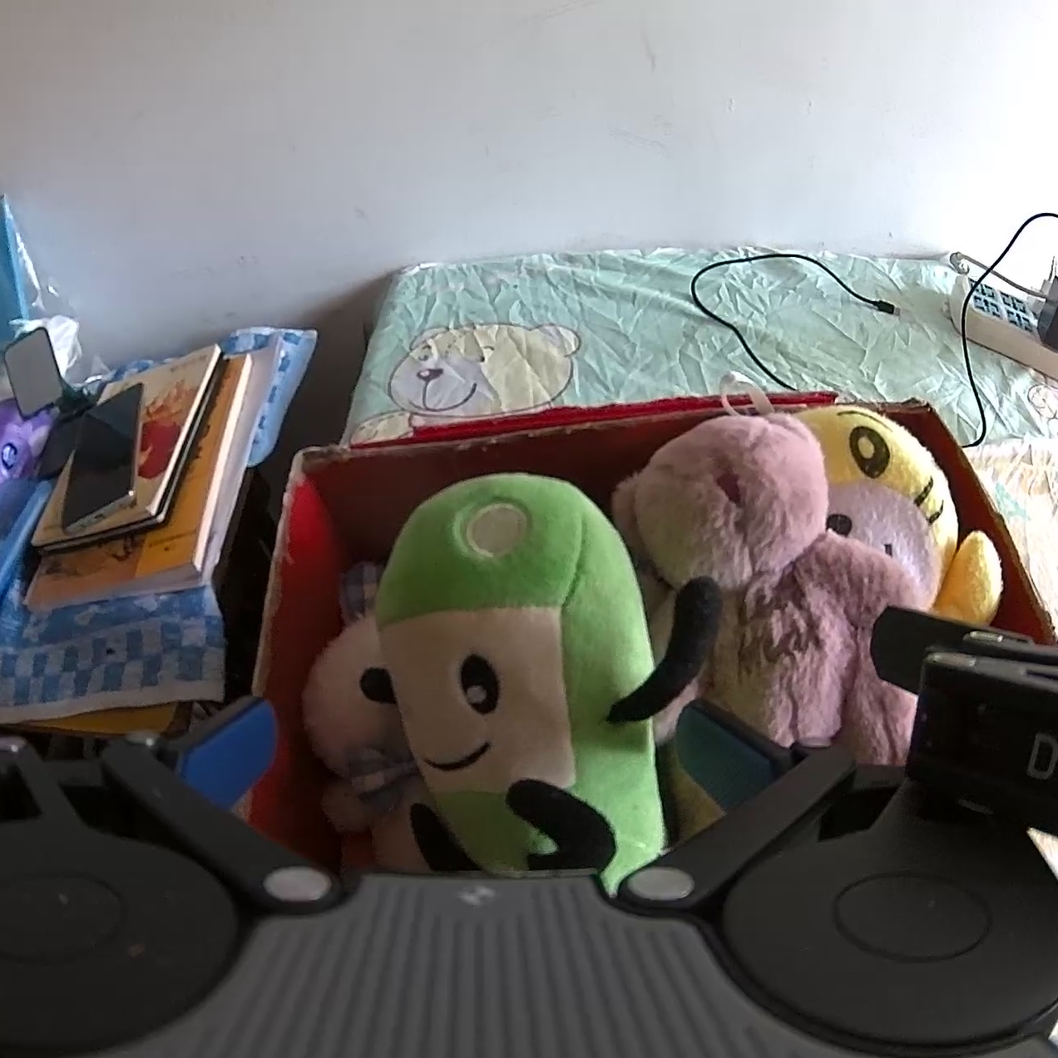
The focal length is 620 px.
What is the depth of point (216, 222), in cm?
54.2
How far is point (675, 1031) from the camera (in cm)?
3.8
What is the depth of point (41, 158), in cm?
43.6
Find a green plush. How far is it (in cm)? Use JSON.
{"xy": [525, 684], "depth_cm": 13.7}
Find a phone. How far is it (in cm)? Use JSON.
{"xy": [104, 463], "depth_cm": 43.7}
